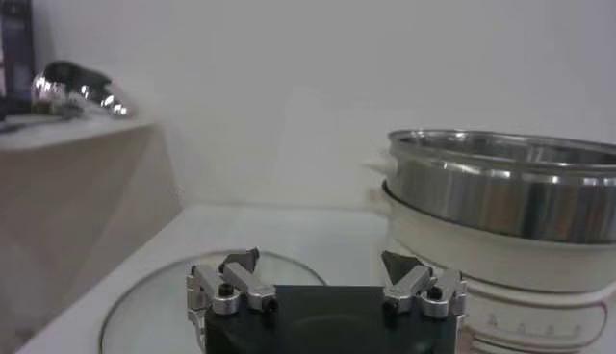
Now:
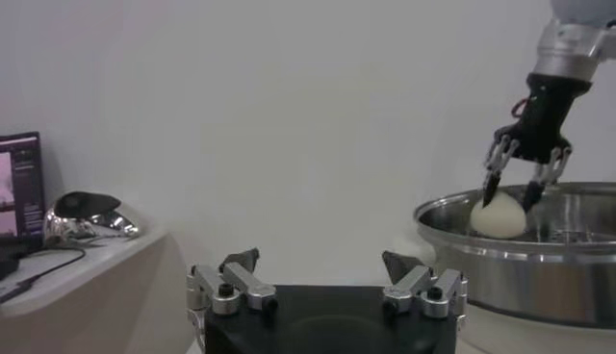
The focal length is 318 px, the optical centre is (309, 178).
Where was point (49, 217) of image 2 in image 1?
[38, 82]
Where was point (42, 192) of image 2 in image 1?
[33, 55]
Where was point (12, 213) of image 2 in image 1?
[2, 70]
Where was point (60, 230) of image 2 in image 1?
[48, 97]
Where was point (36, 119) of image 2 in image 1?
out of view
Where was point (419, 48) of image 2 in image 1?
out of view
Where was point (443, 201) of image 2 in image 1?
[420, 133]
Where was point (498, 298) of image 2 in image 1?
[445, 207]
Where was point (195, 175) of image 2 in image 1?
[191, 69]
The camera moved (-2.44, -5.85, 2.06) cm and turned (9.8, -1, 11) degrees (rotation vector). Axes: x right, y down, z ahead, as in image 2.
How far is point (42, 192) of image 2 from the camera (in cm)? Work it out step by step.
Match in image 1: (33, 55)
Lens distortion: small
Corrected for the turn = (33, 55) rotated by (-9.8, 1, -11) degrees = (40, 166)
Shift in y = 166 − 192 = -26 px
Pixels from centre = 166 − 178 = -12 px
Depth = (focal length × move down − pixels from centre × move ahead) ÷ shift = (318 × (-5.85) − (-12) × 2.06) ÷ (-26) = (-1860.3 − (-24.72)) ÷ (-26) = -1835.58 ÷ (-26) = 70.6 cm
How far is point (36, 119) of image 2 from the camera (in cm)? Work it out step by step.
Match in image 1: out of view, so can't triangulate
Depth by eye ≈ 70.8 cm
